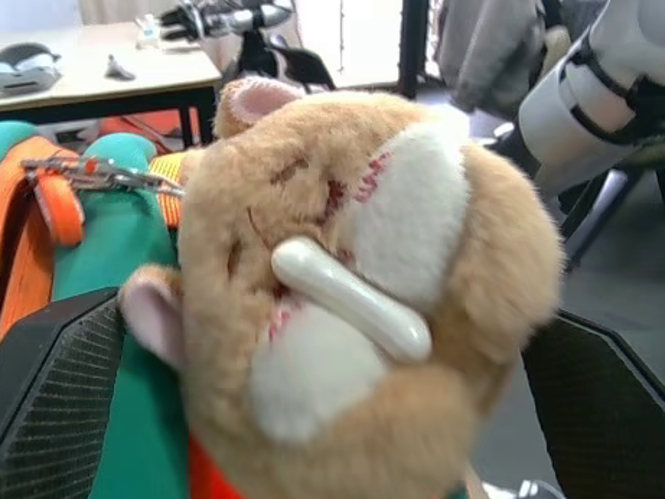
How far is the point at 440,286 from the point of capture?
0.084m

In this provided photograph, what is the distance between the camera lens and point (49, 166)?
0.116m

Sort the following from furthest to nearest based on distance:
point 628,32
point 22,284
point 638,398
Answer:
point 628,32 > point 22,284 > point 638,398

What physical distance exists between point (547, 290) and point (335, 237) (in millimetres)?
33

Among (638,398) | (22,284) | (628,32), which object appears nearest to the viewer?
(638,398)

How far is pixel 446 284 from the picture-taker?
0.275ft

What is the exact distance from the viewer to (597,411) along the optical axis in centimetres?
7.9

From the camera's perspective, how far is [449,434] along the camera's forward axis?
0.083 meters

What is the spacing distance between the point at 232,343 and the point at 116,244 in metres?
0.036

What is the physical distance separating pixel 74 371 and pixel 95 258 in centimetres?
3.7

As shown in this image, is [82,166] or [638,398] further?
[82,166]

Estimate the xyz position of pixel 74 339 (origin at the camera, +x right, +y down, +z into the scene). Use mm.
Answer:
(-35, 12, 74)

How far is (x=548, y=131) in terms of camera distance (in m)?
0.367

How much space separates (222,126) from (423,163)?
4.4 cm

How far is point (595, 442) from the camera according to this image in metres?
0.079

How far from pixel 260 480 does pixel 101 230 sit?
0.193 feet

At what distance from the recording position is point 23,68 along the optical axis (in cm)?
101.6

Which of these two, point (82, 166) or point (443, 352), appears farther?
point (82, 166)

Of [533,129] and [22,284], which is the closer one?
[22,284]

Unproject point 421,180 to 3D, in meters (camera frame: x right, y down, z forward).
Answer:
(0.014, -0.010, 0.090)

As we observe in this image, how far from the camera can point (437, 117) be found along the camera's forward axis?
0.099 m

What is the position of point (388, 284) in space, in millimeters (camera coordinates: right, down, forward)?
(8, 5, 88)
